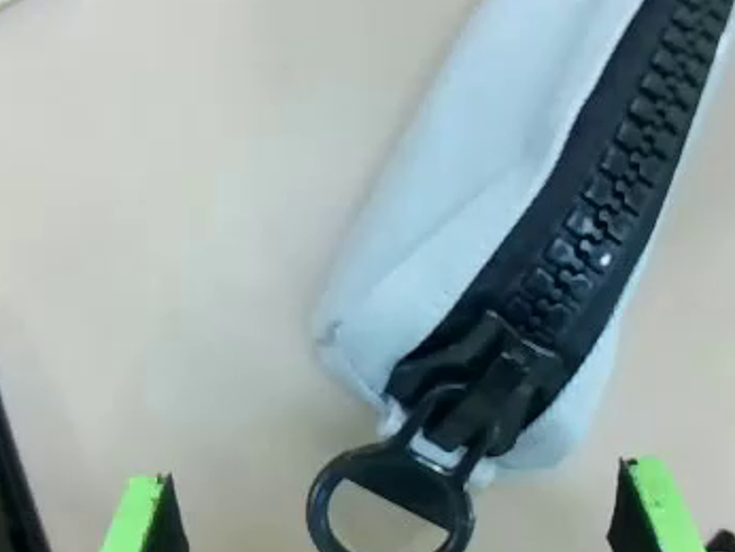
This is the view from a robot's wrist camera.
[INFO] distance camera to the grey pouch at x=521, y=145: 0.187 m
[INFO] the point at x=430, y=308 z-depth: 0.173 m
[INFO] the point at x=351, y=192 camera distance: 0.253 m
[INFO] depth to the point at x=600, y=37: 0.181 m
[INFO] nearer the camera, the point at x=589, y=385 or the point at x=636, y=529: the point at x=636, y=529
